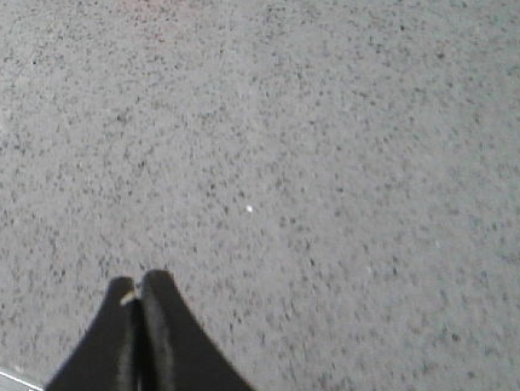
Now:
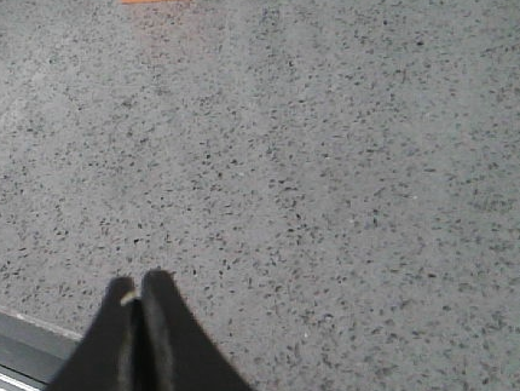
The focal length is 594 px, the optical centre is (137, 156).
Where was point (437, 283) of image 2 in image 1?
[462, 348]
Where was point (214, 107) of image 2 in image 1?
[217, 126]
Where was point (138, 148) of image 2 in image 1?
[136, 173]
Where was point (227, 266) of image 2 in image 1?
[238, 319]
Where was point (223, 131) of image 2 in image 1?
[227, 156]
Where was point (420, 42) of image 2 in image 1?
[441, 55]
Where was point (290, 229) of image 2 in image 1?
[304, 277]
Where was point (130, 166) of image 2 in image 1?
[128, 195]
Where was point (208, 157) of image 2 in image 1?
[213, 188]
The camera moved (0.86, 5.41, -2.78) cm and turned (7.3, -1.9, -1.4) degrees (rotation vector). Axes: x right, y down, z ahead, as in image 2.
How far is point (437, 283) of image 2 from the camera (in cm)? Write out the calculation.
In image 1: (462, 348)
Lens distortion: small
With the camera's turn undone = (462, 348) rotated by (-7.3, 1.9, 1.4) degrees = (500, 449)
Parallax in y = 449 - 283 = 166 px
Pixels from centre = 449 - 156 = 293 px
Depth = (focal length * move down - pixels from centre * move ahead) / parallax = (594 * 5.41 - 293 * (-2.78)) / 166 = (3213.54 - (-814.54)) / 166 = 4028.08 / 166 = 24.3 cm
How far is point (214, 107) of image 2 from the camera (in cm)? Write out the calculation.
In image 1: (217, 126)
Lens distortion: small
With the camera's turn undone = (217, 126) rotated by (-7.3, 1.9, 1.4) degrees = (237, 204)
Parallax in y = 204 - 107 = 97 px
Pixels from centre = 204 - 156 = 48 px
Depth = (focal length * move down - pixels from centre * move ahead) / parallax = (594 * 5.41 - 48 * (-2.78)) / 97 = (3213.54 - (-133.44)) / 97 = 3346.98 / 97 = 34.5 cm
